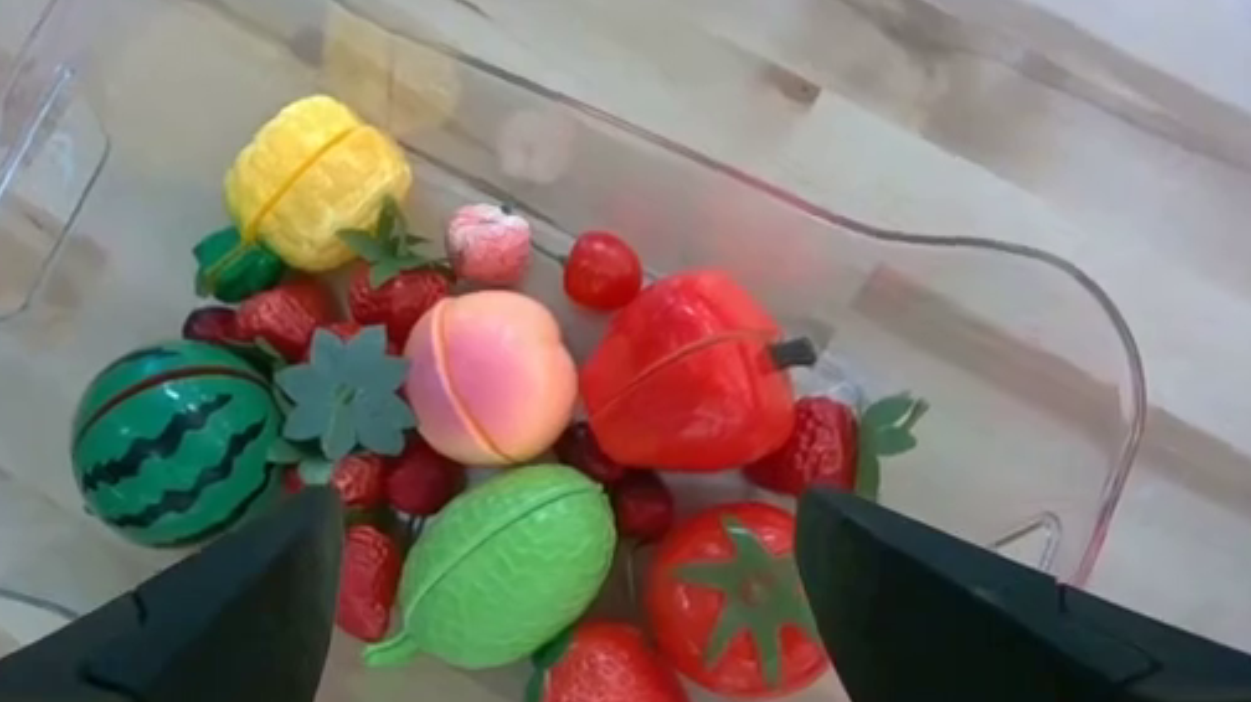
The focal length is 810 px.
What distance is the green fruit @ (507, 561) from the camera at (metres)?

0.225 metres, roughly.

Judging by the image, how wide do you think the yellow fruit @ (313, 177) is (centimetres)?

4.5 centimetres wide.

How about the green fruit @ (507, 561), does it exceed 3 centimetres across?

yes

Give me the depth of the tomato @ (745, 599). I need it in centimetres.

21.2 centimetres.

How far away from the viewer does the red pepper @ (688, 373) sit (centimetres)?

Close to 22.0 centimetres.

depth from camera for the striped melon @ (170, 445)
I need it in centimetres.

I'd estimate 22.2 centimetres.

